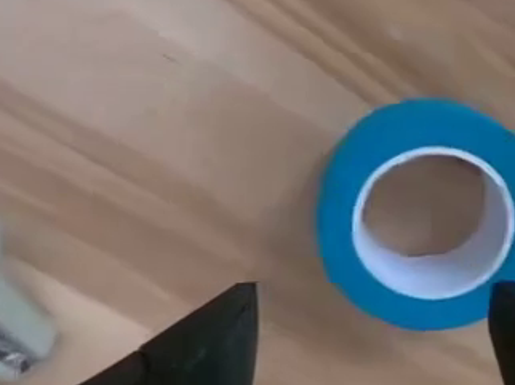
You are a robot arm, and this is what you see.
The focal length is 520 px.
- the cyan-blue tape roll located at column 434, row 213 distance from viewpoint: 15.9 centimeters
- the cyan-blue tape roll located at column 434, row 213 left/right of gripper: right
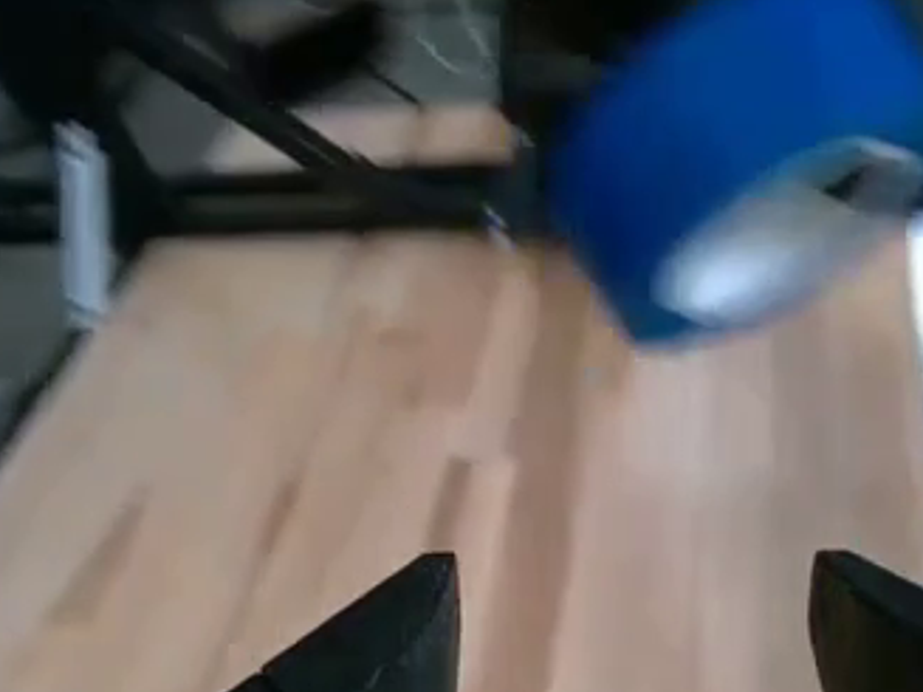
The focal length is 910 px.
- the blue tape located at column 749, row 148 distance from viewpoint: 11.5 centimeters
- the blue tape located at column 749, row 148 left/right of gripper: right
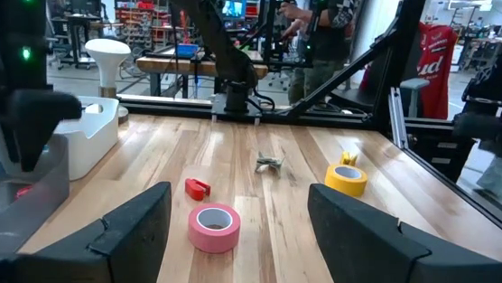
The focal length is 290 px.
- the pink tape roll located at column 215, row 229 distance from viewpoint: 32.3 centimeters
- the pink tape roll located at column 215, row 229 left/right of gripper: left
